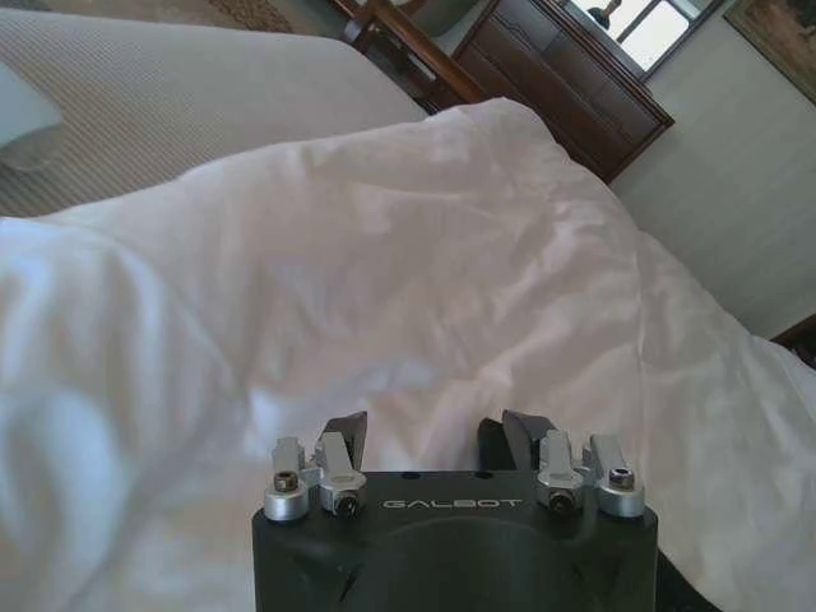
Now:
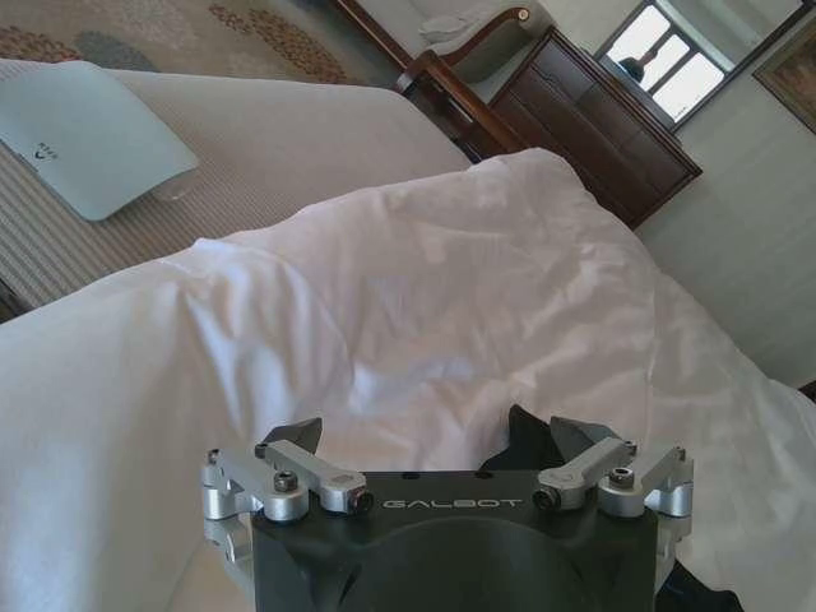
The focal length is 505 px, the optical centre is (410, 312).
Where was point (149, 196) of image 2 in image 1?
[2, 166]
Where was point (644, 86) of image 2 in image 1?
[611, 34]
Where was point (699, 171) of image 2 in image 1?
[671, 121]
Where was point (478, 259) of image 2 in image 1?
[435, 226]
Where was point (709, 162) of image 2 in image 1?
[681, 112]
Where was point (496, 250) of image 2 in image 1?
[457, 214]
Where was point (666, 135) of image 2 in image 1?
[636, 85]
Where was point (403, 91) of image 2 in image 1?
[352, 41]
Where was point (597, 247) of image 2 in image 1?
[573, 206]
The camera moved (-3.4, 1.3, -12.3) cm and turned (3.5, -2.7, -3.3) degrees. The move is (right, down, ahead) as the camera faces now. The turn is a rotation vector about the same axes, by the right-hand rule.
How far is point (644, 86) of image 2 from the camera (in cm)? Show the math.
In image 1: (611, 34)
Lens distortion: small
Without the rotation = (611, 34) rotated by (-3.5, 2.7, 3.3) degrees = (647, 80)
Shift in y = 80 - 86 = -6 px, too small to triangulate
Depth by eye: about 299.4 cm
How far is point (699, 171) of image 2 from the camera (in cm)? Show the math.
In image 1: (671, 121)
Lens distortion: small
Without the rotation = (671, 121) rotated by (-3.5, 2.7, 3.3) degrees = (706, 167)
Shift in x = 706 - 699 = 7 px, too small to triangulate
Depth by eye: about 267.9 cm
